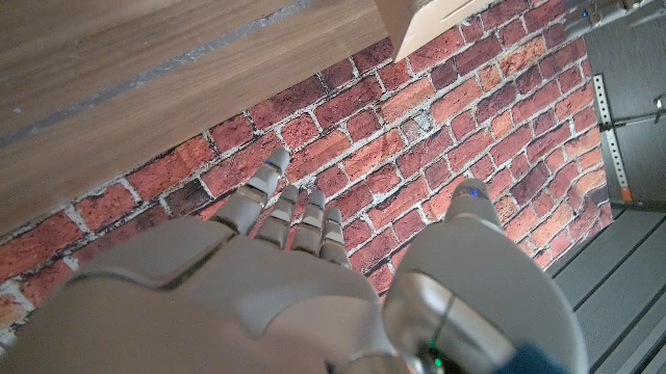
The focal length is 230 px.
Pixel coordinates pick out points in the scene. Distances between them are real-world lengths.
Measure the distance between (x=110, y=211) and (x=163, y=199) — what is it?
97 mm

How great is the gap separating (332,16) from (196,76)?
0.705 ft

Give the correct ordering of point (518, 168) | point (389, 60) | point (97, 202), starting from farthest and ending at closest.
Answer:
point (518, 168)
point (389, 60)
point (97, 202)

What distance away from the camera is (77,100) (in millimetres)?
235

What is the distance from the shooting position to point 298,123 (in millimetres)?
557

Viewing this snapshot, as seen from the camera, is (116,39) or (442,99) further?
(442,99)

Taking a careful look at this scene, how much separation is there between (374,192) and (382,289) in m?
0.245

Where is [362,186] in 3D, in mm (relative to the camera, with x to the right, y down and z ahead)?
(67, -20, 605)

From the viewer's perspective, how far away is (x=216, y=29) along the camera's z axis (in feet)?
0.816

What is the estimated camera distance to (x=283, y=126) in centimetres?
54.7

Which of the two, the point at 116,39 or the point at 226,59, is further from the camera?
the point at 226,59

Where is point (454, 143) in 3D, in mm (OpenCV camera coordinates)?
(338, -136, 669)

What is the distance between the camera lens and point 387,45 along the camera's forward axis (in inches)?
23.68

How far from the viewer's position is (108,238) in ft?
1.557

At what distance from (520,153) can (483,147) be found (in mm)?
147

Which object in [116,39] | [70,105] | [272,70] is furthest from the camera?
[272,70]

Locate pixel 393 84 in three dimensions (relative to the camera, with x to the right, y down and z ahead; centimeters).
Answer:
(14.9, -26.8, 60.8)

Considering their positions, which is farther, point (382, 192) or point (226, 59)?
point (382, 192)

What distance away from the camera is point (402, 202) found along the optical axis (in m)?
0.630

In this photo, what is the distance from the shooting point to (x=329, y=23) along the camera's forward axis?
36.7cm

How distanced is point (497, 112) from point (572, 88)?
315mm

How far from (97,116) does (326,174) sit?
1.324ft

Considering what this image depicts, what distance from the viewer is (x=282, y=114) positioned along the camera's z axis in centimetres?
54.4
